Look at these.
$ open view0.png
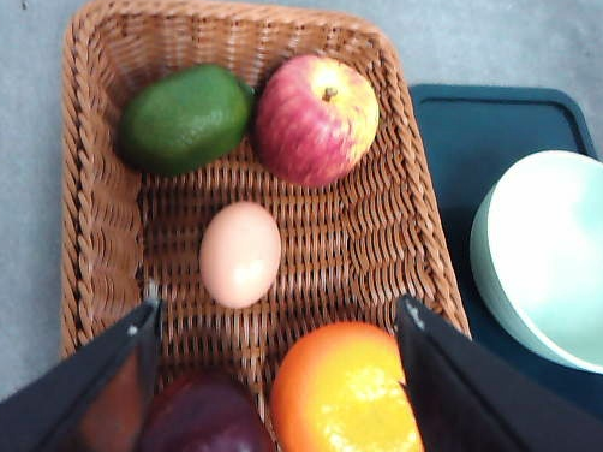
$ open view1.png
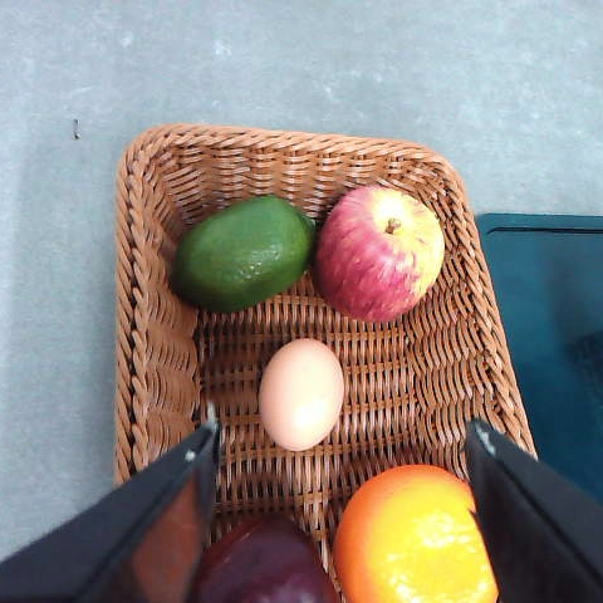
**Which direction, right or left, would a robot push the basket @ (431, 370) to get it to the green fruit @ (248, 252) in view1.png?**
left

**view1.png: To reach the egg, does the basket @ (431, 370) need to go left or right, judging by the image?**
left

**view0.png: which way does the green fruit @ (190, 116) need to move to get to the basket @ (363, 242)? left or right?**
right

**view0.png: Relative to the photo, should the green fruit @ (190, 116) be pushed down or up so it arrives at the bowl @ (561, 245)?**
down

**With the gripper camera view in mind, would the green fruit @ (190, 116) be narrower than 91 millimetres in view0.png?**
yep

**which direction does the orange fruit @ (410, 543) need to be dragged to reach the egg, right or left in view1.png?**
left

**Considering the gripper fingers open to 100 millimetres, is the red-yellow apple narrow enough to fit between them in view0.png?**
yep

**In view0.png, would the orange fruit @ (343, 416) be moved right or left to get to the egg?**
left

